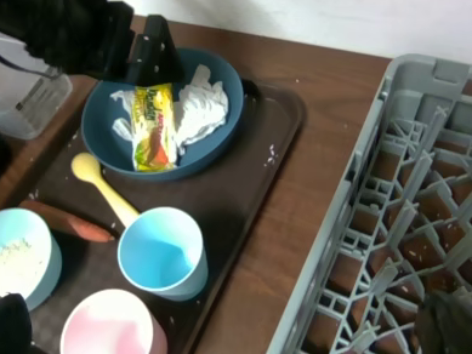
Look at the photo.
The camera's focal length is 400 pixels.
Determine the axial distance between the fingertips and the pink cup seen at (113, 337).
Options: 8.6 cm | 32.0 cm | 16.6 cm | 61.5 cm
16.6 cm
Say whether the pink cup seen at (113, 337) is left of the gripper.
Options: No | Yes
Yes
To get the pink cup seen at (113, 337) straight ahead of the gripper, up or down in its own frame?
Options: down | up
down
